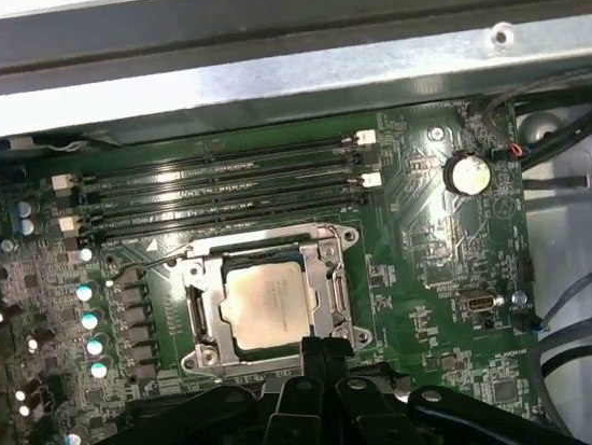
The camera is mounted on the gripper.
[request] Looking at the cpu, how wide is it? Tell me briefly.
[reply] roughly 1.8 inches
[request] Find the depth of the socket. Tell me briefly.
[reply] Roughly 8.8 inches from the viewpoint.
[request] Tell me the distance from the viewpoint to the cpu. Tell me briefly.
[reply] The cpu sits about 8.7 inches away.
